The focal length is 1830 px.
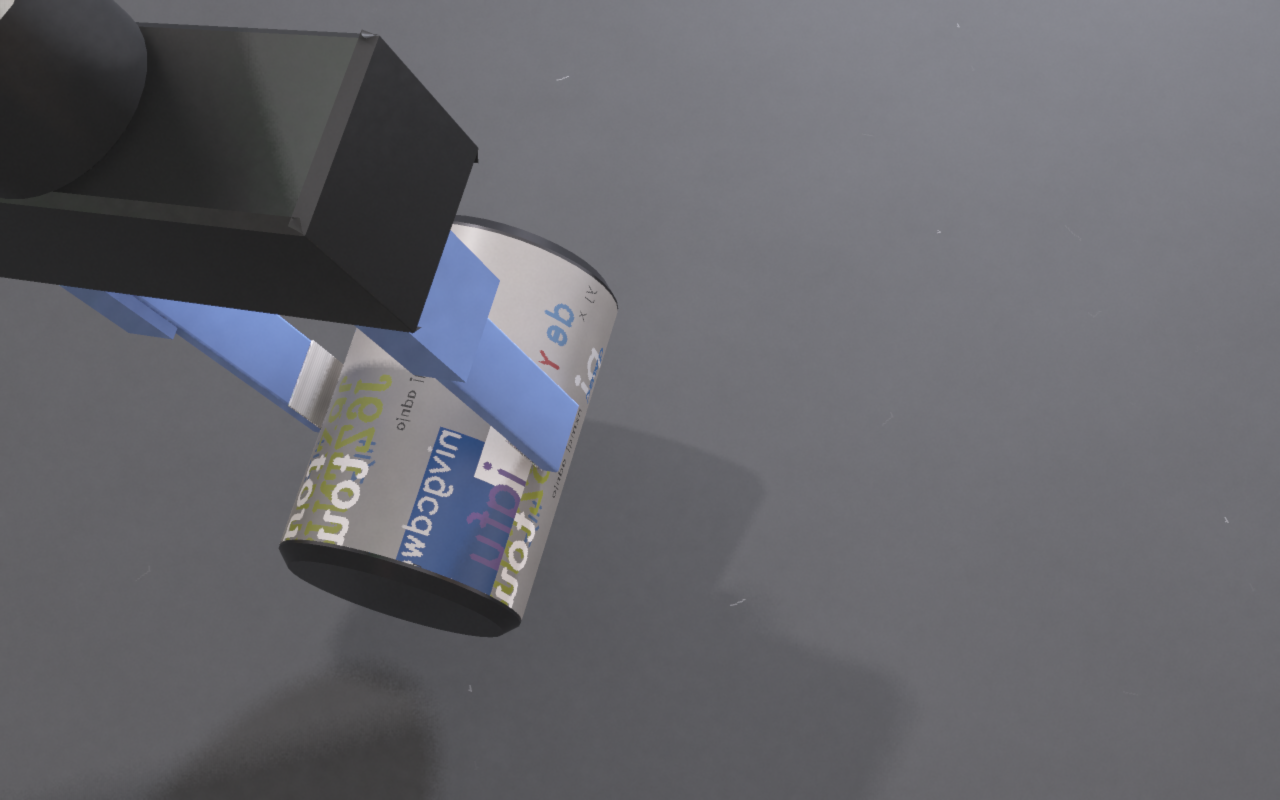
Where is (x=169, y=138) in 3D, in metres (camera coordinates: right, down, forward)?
(-0.097, -0.054, 0.377)

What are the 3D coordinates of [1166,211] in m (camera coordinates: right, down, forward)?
(0.207, -0.074, 0.722)

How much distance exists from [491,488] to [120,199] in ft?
0.55

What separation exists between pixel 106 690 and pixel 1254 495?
394 millimetres

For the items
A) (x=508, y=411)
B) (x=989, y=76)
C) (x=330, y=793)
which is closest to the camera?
(x=508, y=411)

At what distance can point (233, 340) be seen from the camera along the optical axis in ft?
1.69

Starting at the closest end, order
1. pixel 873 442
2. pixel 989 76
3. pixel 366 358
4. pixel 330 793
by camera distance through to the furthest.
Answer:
pixel 366 358 → pixel 330 793 → pixel 873 442 → pixel 989 76

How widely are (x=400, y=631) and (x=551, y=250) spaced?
0.15 m

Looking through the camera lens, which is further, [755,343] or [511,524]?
[755,343]

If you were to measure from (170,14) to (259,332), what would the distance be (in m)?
0.32

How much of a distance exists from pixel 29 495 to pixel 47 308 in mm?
87

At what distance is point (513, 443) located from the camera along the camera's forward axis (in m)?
0.51

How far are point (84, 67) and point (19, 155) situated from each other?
0.02 meters

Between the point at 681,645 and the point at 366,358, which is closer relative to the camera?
the point at 366,358

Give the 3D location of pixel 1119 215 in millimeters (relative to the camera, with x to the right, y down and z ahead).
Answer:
(189, -73, 721)

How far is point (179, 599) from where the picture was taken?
614mm

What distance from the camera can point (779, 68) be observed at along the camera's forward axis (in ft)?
2.54

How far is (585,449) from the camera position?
2.138ft

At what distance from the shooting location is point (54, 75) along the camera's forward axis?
36.0cm

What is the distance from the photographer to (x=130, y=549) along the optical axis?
0.63 metres

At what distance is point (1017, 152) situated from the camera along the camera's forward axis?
2.436ft

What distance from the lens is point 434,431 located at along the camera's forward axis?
514 millimetres

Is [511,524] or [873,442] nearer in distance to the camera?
[511,524]
